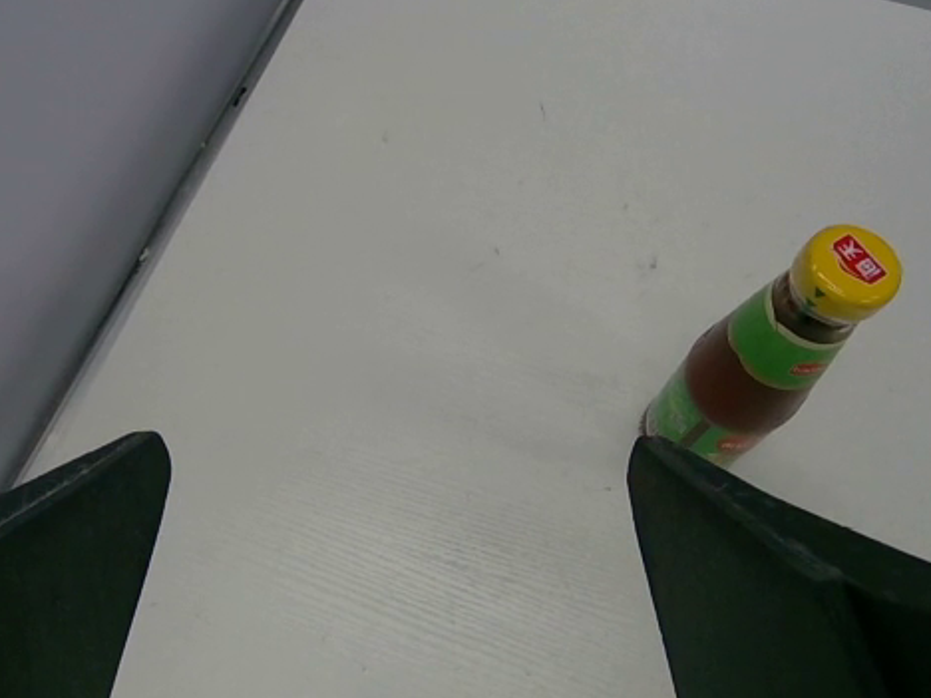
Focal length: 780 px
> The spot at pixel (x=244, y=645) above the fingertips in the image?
no
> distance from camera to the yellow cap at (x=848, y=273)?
about 249 millimeters
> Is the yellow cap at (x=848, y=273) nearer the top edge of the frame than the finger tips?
yes
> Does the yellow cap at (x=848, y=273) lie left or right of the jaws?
right
